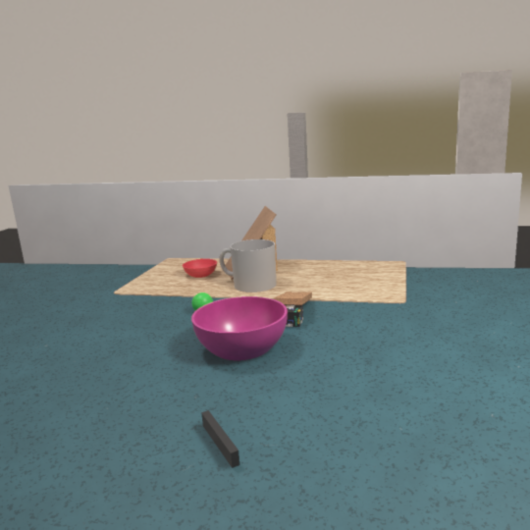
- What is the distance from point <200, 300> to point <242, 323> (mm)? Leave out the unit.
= 119
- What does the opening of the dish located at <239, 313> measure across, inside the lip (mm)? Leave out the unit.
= 142
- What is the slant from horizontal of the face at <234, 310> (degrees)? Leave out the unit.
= 74
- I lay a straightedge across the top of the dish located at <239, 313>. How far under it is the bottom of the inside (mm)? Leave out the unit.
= 57
